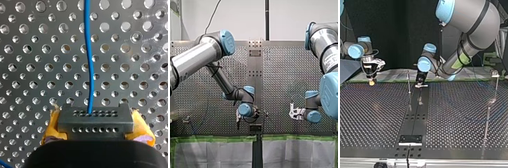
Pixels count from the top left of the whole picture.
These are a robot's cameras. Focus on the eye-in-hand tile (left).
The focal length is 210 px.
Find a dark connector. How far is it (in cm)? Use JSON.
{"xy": [95, 117], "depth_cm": 11.7}
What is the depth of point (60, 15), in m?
0.201
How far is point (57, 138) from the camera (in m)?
0.113
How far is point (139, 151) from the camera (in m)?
0.079
